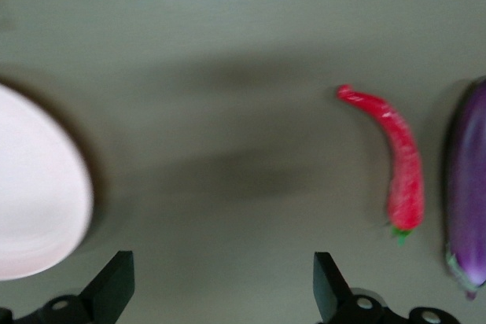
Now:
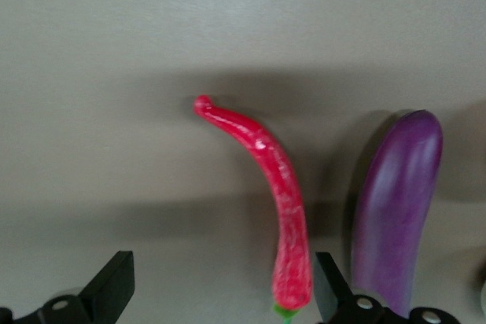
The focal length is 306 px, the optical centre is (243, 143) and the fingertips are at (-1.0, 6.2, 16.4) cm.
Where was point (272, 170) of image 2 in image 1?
[395, 130]
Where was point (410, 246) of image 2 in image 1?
out of view
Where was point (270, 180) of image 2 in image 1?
[394, 137]
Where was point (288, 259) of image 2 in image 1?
[407, 191]
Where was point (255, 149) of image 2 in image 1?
[383, 117]
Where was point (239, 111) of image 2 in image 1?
[369, 93]
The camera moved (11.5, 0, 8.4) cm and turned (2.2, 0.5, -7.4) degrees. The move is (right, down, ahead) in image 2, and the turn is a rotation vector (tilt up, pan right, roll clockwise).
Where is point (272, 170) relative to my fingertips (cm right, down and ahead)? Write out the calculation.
In image 1: (395, 130)
Lens distortion: small
With the camera's turn undone = (395, 130) rotated by (-2.2, -0.5, 7.4) degrees = (391, 161)
Parallax in x = 391 - 272 = 119 px
Pixels from centre = 391 - 243 = 148 px
Depth = (focal length * move right - pixels from centre * move ahead) / parallax = (306 * 11.5 - 148 * 8.4) / 119 = (3519 - 1243.2) / 119 = 2275.8 / 119 = 19.1 cm
Right of the camera = (x - centre x) * depth / focal length = (272 - 243) * 19.1 / 306 = 1.8 cm
Down from the camera = (y - centre y) * depth / focal length = (170 - 143) * 19.1 / 306 = 1.7 cm
Offset = (right, down, depth) - fingertips = (1.8, 1.7, 19.1) - (-1.0, 6.2, 16.4) = (2.8, -4.5, 2.7) cm
If I closed now, would that point be between the fingertips? no
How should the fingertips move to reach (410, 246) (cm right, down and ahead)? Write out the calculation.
In image 1: out of view, so can't triangulate
Depth ~ 19.3 cm
Right of the camera ~ 10.7 cm
Down from the camera ~ 6.6 cm
Offset = (right, down, depth) - fingertips = (10.7, 6.6, 19.3) - (-1.0, 6.2, 16.4) = (11.7, 0.4, 2.9) cm
If I closed now, would that point be between the fingertips? no
